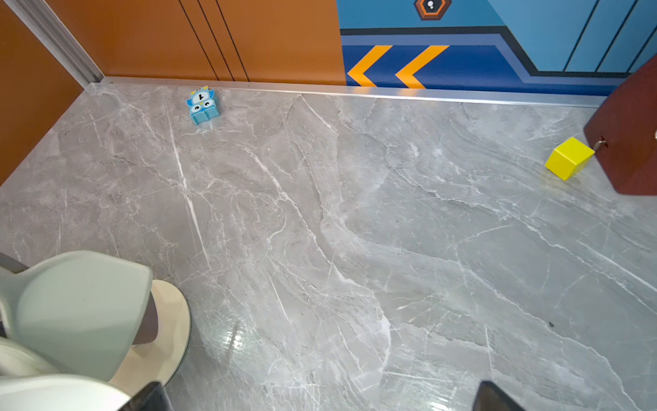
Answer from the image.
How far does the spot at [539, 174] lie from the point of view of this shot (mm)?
~401mm
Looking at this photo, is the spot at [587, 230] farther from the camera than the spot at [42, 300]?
Yes
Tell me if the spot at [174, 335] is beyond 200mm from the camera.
Yes
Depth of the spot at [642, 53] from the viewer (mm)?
~424mm
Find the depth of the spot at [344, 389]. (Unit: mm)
~309mm
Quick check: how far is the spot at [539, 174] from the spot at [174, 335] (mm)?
~481mm
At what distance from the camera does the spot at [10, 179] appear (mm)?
~576mm
